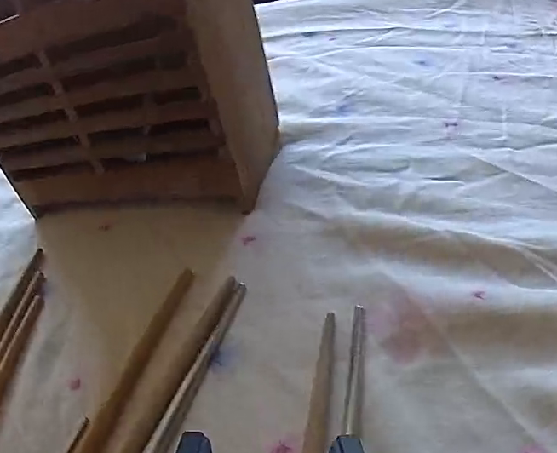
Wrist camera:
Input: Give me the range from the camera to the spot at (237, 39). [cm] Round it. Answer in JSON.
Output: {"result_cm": 22}
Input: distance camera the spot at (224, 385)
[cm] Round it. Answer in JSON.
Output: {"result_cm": 17}
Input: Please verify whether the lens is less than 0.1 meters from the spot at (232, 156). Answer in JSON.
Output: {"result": false}
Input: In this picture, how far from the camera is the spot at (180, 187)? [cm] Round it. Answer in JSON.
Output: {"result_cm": 25}
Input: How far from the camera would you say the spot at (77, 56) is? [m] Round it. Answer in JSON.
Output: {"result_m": 0.20}
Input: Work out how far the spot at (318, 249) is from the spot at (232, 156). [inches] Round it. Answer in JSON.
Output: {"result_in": 2}
